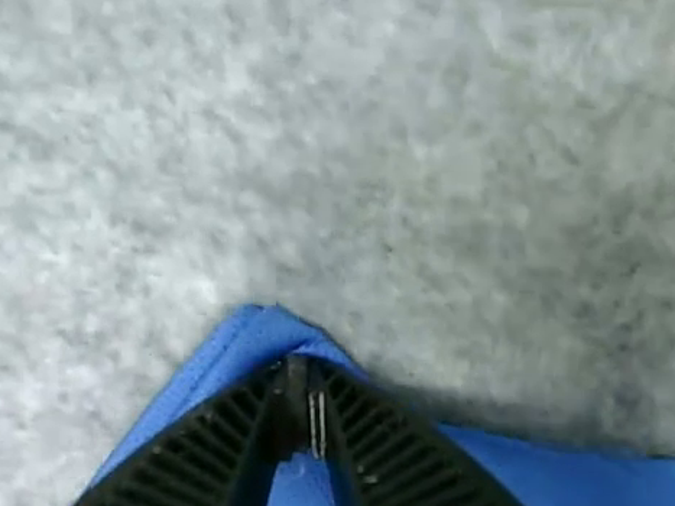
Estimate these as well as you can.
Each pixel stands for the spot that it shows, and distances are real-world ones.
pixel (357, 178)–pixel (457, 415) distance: 2.0 in
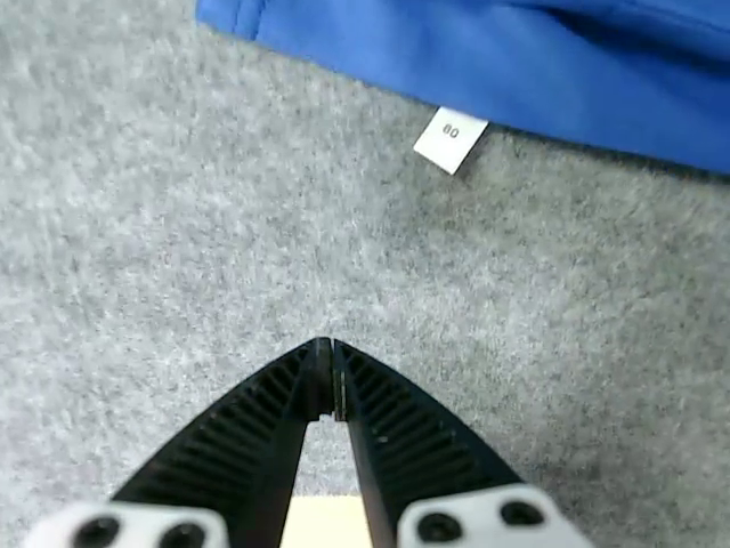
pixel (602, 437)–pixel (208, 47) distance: 6.9 in
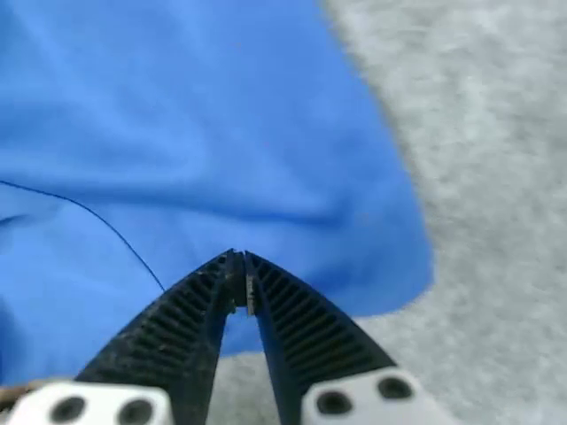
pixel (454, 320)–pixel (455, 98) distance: 4.3 in
